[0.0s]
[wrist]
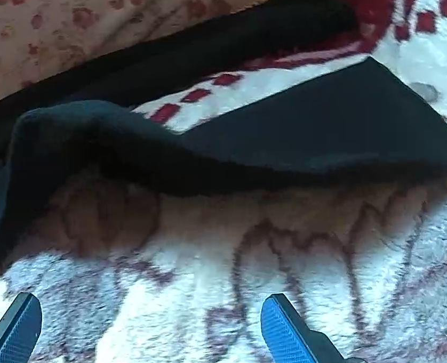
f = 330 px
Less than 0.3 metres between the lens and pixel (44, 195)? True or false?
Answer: true
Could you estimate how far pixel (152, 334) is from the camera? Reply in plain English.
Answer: 0.13 metres, roughly.
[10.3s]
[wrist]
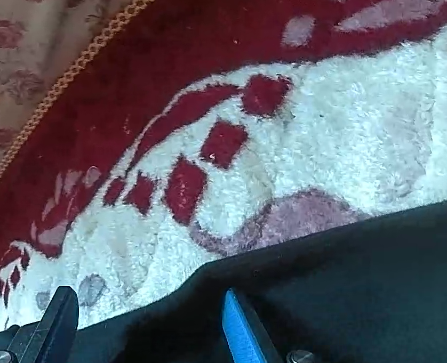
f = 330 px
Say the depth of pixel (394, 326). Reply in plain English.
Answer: Approximately 0.09 metres.
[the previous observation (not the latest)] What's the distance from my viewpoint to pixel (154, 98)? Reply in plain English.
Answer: It's about 0.28 metres away.
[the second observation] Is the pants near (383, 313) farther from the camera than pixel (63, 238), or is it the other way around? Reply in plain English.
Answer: It would be pixel (63, 238).
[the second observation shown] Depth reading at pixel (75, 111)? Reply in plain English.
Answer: About 0.24 metres from the camera.
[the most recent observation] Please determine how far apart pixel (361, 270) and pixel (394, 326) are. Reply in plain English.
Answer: About 0.02 metres.
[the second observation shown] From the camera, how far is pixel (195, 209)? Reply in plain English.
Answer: I'd estimate 0.15 metres.
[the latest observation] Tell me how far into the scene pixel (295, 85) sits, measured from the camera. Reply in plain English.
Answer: Maybe 0.13 metres.
